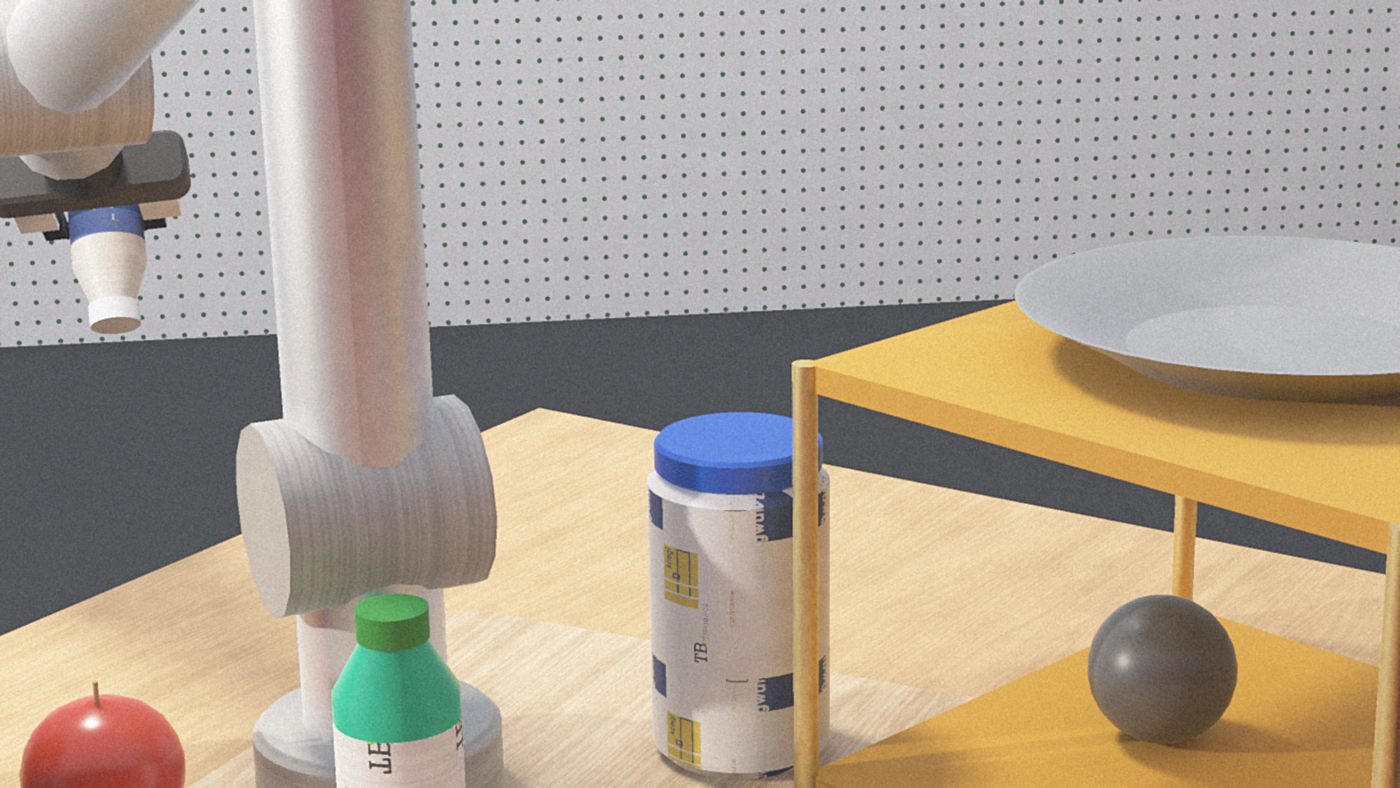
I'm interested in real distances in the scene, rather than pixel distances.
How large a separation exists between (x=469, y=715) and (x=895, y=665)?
24.2 centimetres

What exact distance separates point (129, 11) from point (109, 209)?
0.358 metres

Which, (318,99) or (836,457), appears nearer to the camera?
(318,99)

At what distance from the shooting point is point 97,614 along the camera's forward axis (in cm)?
135.8

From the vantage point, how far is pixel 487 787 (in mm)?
1125

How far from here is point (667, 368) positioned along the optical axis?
4254 mm

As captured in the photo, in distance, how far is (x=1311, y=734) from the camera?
1161 mm

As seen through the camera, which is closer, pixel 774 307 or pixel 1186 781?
pixel 1186 781

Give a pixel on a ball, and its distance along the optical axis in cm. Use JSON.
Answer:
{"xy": [1162, 669], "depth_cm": 111.9}

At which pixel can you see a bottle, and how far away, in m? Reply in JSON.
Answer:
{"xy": [397, 703], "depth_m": 1.027}

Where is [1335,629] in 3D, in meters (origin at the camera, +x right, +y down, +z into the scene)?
(0.325, 0.120, 1.312)

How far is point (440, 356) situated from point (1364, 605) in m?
3.106

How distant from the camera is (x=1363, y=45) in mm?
4584

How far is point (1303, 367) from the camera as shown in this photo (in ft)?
3.426

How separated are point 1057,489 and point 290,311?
105.50 inches

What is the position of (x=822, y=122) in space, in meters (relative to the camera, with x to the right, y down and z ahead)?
(0.215, -0.477, 4.503)

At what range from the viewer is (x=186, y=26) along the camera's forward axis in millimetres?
4319

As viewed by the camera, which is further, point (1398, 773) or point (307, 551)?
point (307, 551)

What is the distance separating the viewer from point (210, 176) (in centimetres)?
439.8
